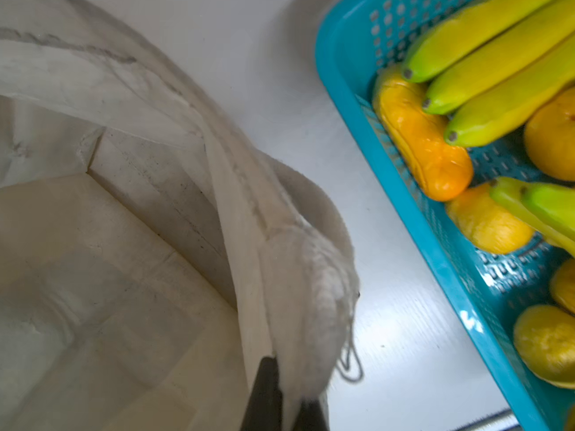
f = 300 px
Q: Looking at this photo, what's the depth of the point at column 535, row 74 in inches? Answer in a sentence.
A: The depth is 8.5 in.
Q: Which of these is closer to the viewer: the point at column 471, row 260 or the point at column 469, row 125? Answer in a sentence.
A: The nearer one is the point at column 469, row 125.
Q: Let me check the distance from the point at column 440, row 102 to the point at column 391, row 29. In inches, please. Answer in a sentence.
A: It comes to 2.5 in.
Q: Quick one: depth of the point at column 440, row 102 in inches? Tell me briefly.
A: 8.6 in, roughly.
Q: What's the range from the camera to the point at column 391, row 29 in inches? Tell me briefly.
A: Approximately 8.9 in.
